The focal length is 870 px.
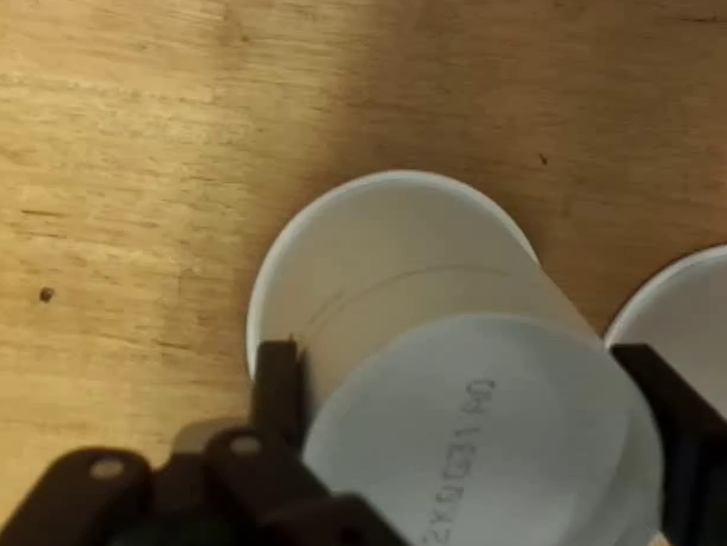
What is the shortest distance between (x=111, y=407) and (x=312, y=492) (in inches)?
6.33

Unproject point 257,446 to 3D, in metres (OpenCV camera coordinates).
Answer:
(-0.015, 0.024, 0.120)

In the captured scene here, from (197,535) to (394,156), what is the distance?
15.5 cm

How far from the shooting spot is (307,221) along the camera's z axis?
23.3 cm

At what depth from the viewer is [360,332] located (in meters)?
0.153

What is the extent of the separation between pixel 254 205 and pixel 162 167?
0.093 ft

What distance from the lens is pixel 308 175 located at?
9.75 inches

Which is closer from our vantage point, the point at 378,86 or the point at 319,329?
the point at 319,329

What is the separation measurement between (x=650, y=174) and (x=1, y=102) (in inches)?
7.32

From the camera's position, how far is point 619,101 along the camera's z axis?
251 millimetres

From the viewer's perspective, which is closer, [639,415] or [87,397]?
[639,415]

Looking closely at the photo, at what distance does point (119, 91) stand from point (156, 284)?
0.056m

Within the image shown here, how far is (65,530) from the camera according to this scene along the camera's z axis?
0.325 feet

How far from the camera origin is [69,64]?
9.32 inches

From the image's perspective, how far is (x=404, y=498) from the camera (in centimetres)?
15.1

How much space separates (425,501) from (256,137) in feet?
0.421

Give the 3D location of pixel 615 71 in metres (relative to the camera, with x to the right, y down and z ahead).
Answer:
(0.070, -0.057, 0.249)

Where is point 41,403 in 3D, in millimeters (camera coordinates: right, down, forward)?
(-97, 39, 254)

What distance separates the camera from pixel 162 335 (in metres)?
0.253

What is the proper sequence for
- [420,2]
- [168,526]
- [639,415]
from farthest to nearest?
[420,2] → [639,415] → [168,526]

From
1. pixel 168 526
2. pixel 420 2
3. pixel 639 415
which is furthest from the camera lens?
pixel 420 2

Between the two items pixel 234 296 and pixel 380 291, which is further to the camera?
pixel 234 296

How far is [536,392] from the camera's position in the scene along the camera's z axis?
14.9 centimetres
